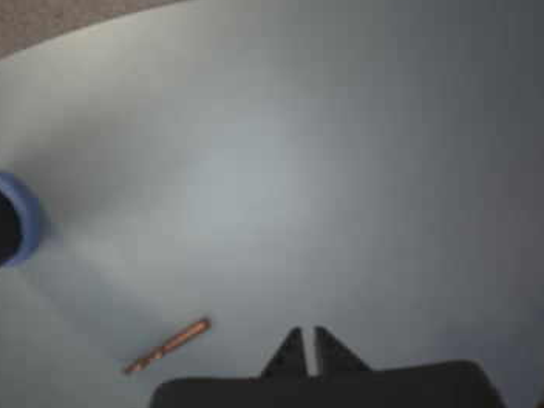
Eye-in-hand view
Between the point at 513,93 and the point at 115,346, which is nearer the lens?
point at 513,93
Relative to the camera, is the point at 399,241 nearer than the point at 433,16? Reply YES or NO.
NO
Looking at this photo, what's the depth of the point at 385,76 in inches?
10.4
